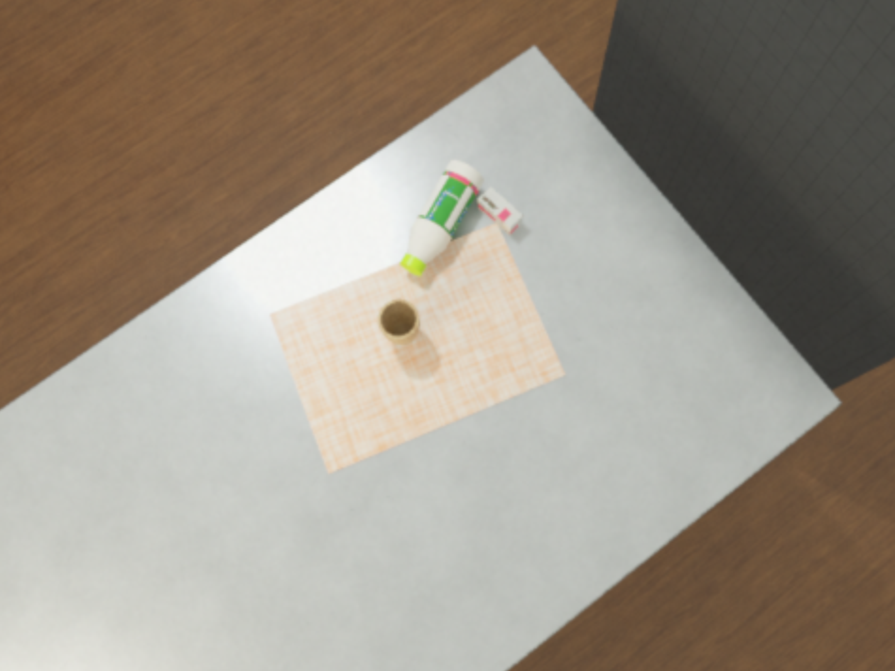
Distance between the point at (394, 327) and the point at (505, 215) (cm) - 19 cm
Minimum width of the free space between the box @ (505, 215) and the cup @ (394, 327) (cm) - 15 cm
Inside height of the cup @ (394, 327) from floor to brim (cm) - 6 cm
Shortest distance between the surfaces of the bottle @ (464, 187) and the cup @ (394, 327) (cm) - 5 cm
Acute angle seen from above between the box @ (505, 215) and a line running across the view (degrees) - 44 deg
